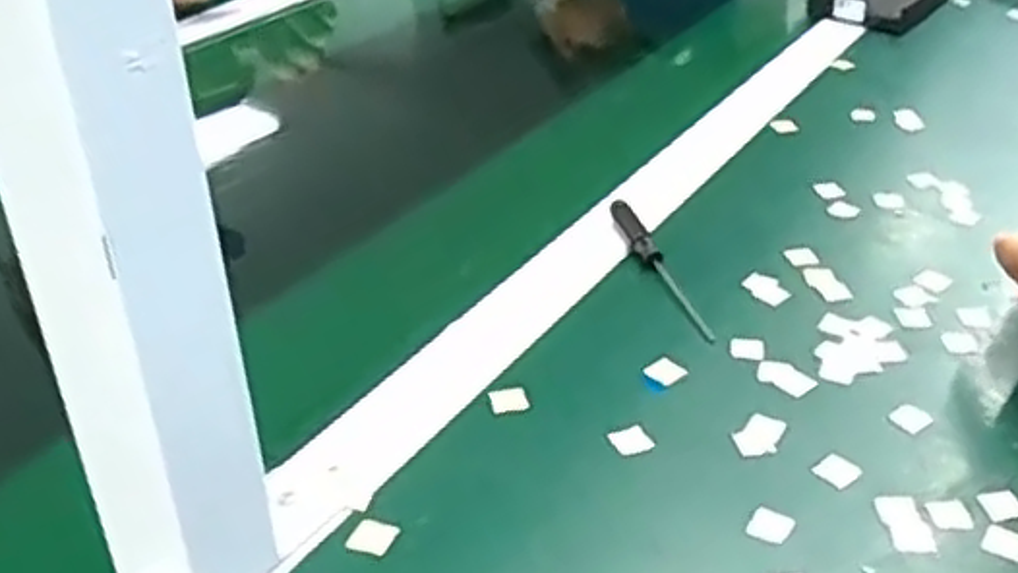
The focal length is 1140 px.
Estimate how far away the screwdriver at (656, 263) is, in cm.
61.5
